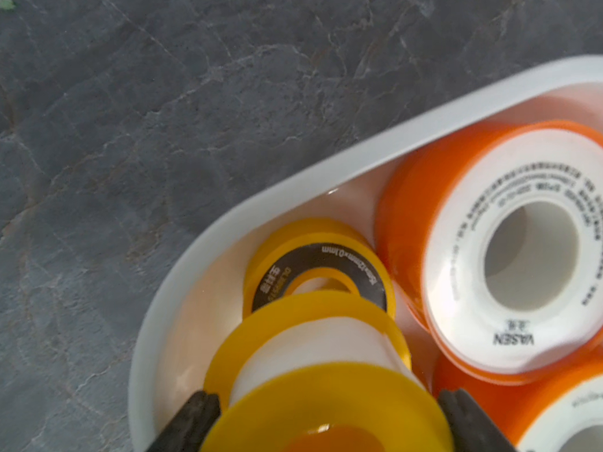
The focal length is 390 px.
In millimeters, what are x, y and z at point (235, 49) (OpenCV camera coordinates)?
(-23, -60, 136)

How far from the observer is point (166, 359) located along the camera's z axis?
9.3 centimetres

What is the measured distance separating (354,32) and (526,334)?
0.365ft

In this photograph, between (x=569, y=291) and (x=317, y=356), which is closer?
(x=317, y=356)

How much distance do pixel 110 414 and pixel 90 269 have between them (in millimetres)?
55

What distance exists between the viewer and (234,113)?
0.464ft

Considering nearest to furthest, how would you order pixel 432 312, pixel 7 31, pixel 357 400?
1. pixel 357 400
2. pixel 432 312
3. pixel 7 31

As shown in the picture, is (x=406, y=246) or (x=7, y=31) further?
(x=7, y=31)

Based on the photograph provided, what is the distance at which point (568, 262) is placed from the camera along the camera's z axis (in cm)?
11.1

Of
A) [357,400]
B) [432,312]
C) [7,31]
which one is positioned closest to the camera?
[357,400]

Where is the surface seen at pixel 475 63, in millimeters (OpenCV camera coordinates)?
(69, -61, 144)

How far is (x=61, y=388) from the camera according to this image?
15.9 centimetres

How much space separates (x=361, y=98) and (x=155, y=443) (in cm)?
11.7

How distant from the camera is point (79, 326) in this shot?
0.507 ft

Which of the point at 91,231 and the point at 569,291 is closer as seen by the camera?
the point at 569,291

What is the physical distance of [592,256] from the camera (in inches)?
4.34

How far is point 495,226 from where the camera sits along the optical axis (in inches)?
4.03

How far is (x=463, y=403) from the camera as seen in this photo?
0.282 feet

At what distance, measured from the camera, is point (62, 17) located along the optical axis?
0.130 m

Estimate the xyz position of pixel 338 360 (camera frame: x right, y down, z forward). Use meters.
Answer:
(0.008, 0.025, 0.081)

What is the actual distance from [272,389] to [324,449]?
17 mm

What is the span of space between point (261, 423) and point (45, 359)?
117mm

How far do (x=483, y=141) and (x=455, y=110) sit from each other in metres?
0.018
